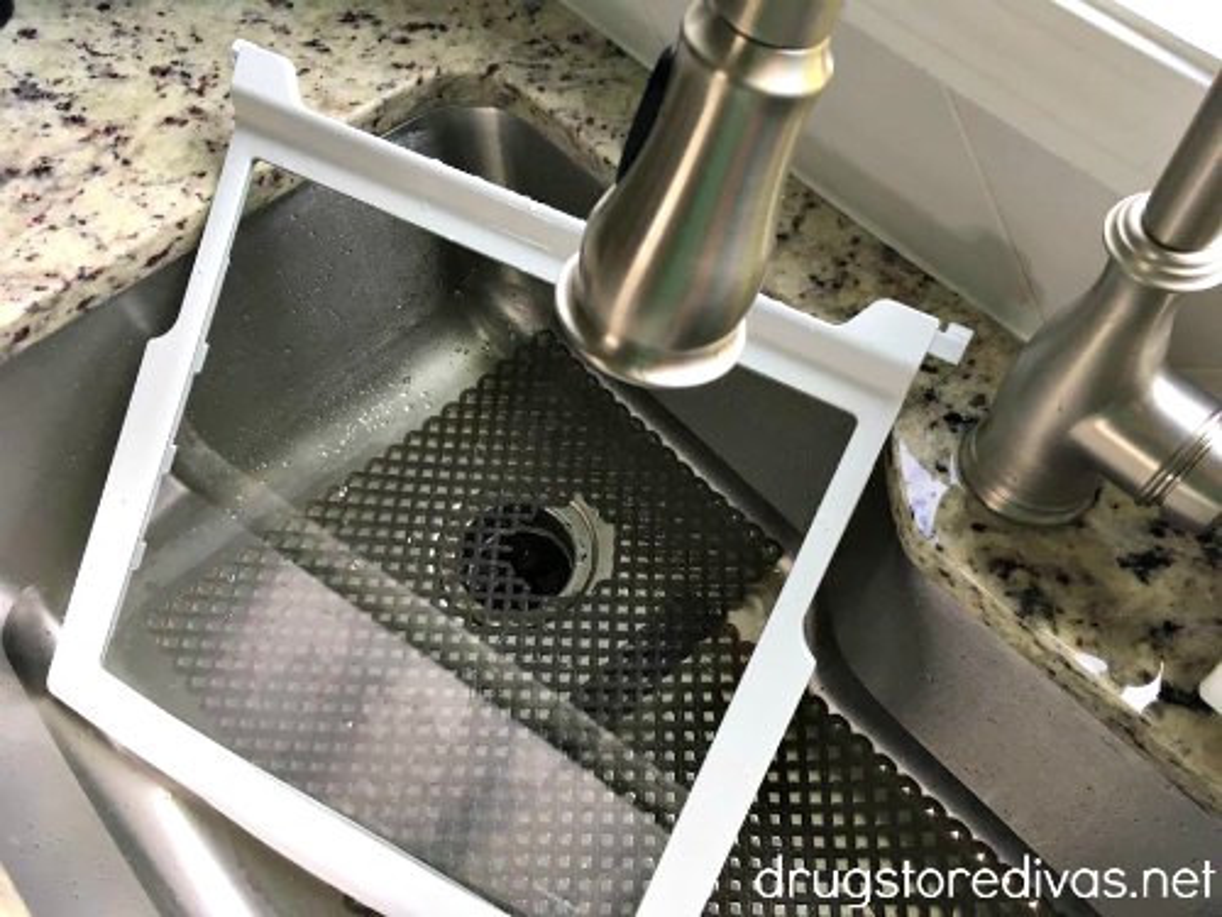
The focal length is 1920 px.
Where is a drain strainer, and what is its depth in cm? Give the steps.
Pixel: (534, 558)
Edges: (460, 578), (614, 536)
Size in pixels = √((614 - 460)² + (578 - 536)²) = 160 px
True size ≈ 11.0 cm
Distance from the camera = focal length × true size / size in pixels = 1920 × 11.0 / 160 = 132.0 cm
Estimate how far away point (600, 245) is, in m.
0.727
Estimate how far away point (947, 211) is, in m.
1.278
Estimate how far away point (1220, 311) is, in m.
1.160
